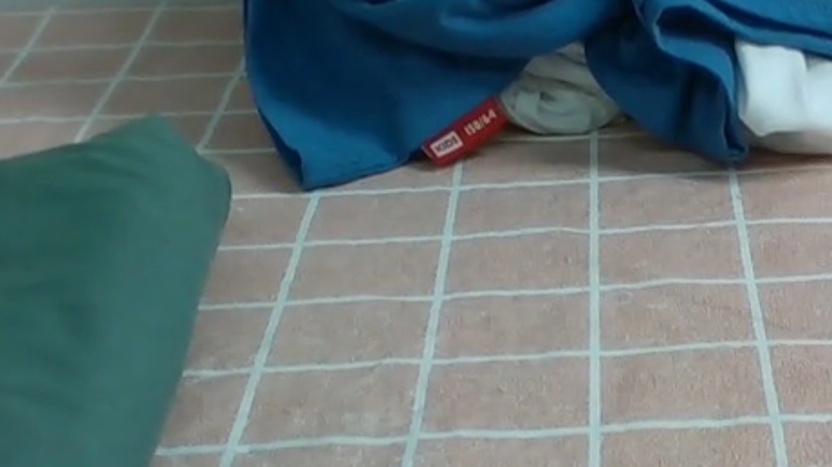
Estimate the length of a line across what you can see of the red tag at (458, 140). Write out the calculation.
Physical size ≈ 3.1 cm
Edge pixels: (429, 160), (502, 112)
Size in pixels = sqrt((502 - 429)^2 + (160 - 112)^2) = 87 px
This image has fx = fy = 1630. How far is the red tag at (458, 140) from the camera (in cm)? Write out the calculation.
Depth = focal length * physical size / size in pixels = 1630 * 3.1 / 87 = 58.1 cm
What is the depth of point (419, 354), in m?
0.47
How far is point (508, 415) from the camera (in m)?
0.44
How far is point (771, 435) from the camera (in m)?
0.43
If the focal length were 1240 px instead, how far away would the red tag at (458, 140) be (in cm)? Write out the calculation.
Depth = focal length * physical size / size in pixels = 1240 * 3.1 / 87 = 44.2 cm
